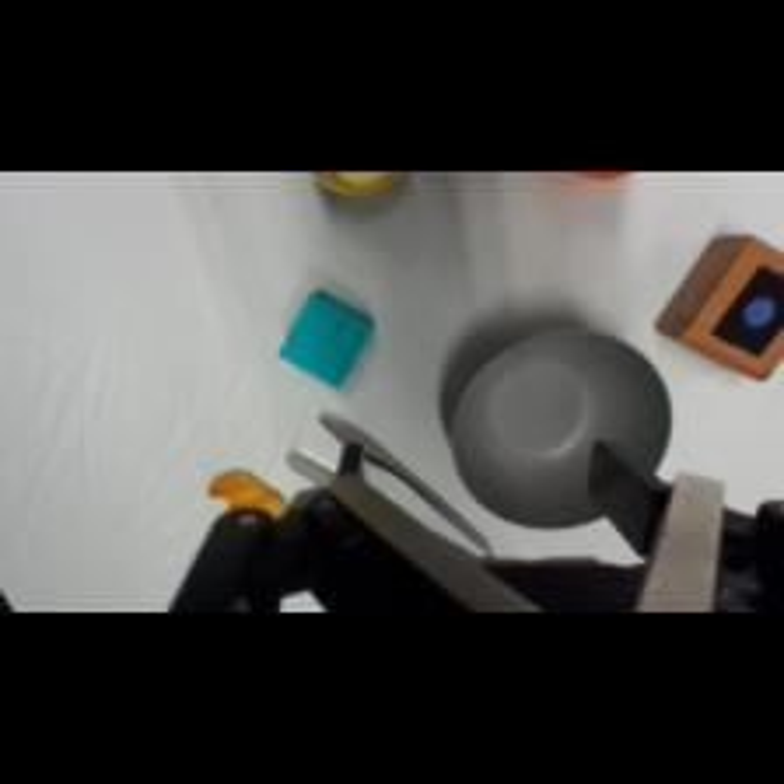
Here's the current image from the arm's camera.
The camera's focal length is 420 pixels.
Operator: Test: the teal cube @ <327, 337> width greater than 1.4in?
A: Yes B: No
Robot: A
